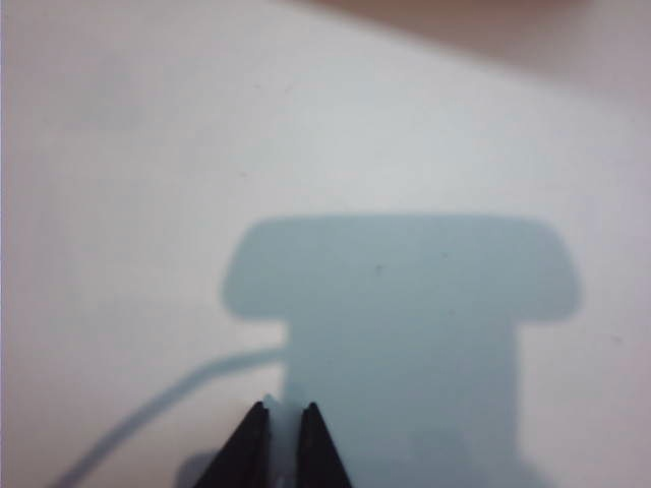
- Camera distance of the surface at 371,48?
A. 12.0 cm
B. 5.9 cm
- A
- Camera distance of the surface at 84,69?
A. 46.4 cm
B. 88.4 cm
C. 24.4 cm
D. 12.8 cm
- D
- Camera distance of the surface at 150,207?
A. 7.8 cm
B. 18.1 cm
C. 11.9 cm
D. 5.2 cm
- C
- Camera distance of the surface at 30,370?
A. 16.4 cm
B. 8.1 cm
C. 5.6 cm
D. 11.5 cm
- D
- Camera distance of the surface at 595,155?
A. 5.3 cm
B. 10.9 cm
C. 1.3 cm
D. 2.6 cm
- B
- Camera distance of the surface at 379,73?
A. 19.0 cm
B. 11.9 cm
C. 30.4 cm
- B
